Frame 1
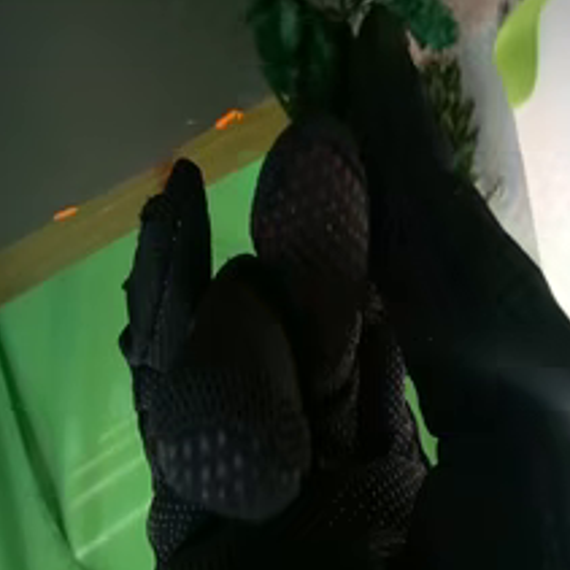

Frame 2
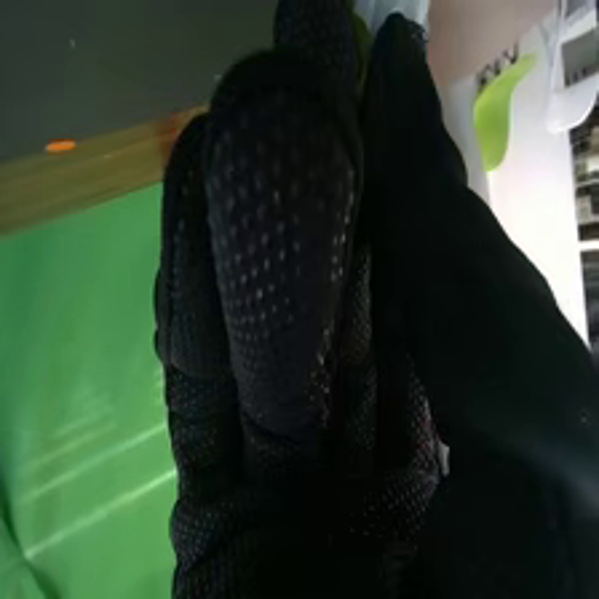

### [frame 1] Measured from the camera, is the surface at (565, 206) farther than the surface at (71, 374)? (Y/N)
Y.

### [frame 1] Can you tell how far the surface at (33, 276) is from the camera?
34.1 cm.

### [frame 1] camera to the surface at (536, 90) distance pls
The surface at (536, 90) sits about 227.8 cm away.

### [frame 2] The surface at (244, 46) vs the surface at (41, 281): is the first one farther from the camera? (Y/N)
N.

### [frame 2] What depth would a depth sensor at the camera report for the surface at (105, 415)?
The camera is 109.9 cm from the surface at (105, 415).

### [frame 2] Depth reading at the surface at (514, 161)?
Looks like 251.0 cm.

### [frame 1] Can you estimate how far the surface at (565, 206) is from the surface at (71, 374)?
313.3 cm

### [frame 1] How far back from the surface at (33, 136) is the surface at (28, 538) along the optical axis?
by 98.3 cm

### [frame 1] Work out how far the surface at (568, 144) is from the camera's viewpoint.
Maybe 218.2 cm.

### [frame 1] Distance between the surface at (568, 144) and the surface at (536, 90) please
Estimated: 31.1 cm.

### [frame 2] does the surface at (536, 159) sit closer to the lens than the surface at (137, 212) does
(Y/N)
N.

